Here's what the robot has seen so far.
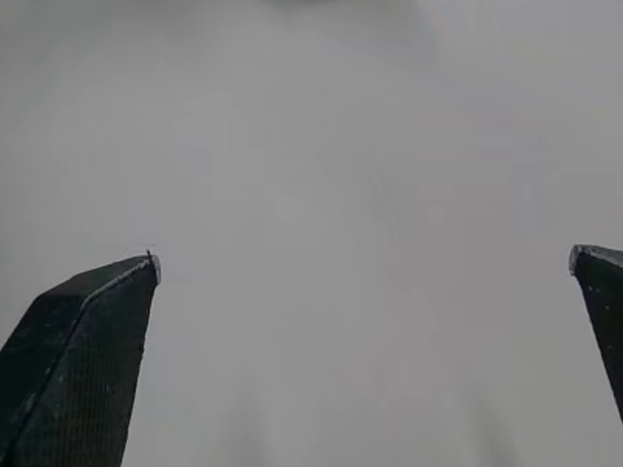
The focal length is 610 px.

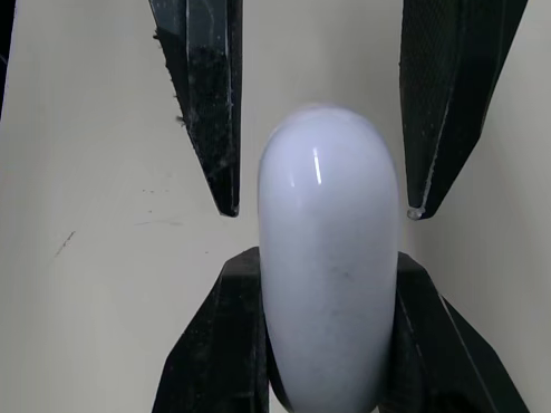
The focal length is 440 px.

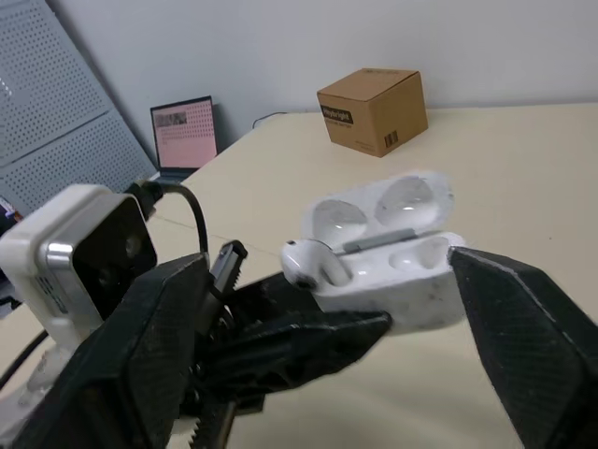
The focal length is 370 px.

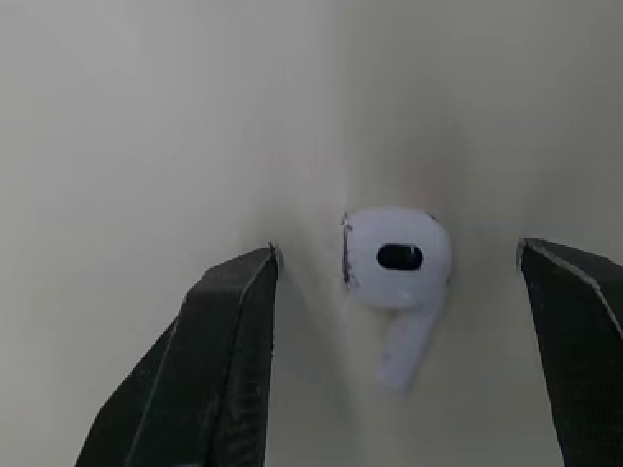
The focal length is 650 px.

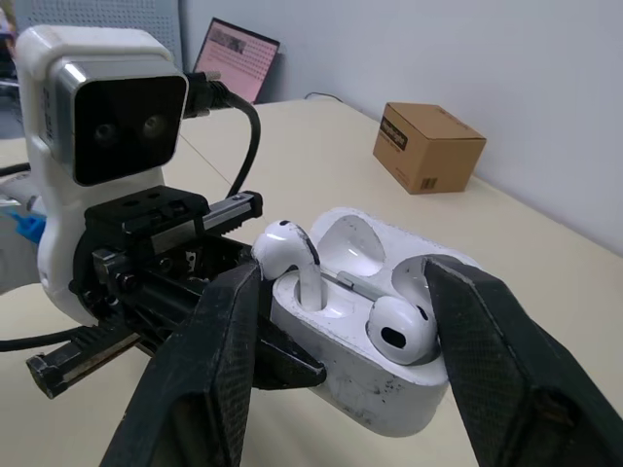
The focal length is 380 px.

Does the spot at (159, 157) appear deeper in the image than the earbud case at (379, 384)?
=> Yes.
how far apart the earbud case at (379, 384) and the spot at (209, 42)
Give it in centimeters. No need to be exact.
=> 115
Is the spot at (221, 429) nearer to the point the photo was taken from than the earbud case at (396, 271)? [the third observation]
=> No.
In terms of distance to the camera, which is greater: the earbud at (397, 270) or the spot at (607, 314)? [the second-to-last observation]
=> earbud at (397, 270)
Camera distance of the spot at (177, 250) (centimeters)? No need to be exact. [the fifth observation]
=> 16
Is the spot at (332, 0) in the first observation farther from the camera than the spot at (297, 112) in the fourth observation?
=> Yes.
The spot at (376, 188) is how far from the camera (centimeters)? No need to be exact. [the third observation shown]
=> 12
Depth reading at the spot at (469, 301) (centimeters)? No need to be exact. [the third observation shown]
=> 9
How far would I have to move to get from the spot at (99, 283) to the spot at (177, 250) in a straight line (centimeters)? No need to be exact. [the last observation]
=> 3
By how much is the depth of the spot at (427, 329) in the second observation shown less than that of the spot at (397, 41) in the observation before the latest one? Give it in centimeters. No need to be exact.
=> 3
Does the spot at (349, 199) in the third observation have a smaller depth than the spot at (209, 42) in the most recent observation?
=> Yes.
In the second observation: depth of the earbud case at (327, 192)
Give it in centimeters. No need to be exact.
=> 6
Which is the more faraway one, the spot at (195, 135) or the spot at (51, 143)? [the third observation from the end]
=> spot at (51, 143)
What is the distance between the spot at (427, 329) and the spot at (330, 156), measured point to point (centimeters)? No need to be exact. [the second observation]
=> 3
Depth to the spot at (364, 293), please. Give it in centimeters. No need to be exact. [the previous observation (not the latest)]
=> 10
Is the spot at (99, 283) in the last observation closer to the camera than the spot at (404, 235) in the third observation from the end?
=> No.
